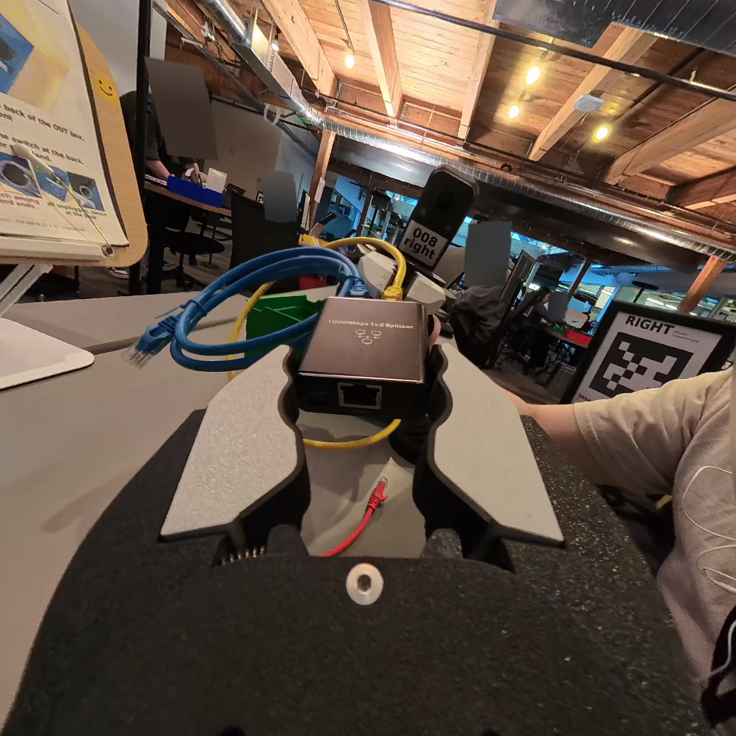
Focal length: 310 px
Q: Estimate how far the spot at (344, 262) lies from the spot at (301, 664) in the physical scene. Measure in cm.
A: Approximately 18.1 centimeters
Q: Is the spot at (274, 330) set back farther from the camera than the spot at (414, 590)? Reply YES or NO.
A: YES
Q: I need to know which of the spot at (242, 418) and the spot at (344, 262) is farther from the camera.
A: The spot at (344, 262)
Q: how far away is the spot at (317, 542) from the camera in this shot
Measure in cm.
A: Approximately 25.4 centimeters
Q: What is the distance between the spot at (317, 542) and the spot at (414, 590), measured point to point? Measure in cm.
A: Approximately 23.8 centimeters
Q: So how far is the spot at (274, 330) from the spot at (595, 128)? Measure in cm.
A: Approximately 564.8 centimeters
Q: More than 810 centimeters between the camera and the spot at (595, 128)? Reply YES or NO.
A: NO
